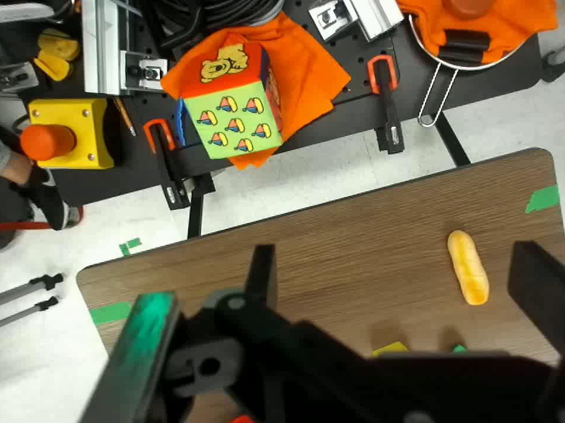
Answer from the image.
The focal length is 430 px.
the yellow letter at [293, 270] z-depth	Yellow letter not visible.
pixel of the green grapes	Green grapes not visible.
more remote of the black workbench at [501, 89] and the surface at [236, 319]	The black workbench at [501, 89].
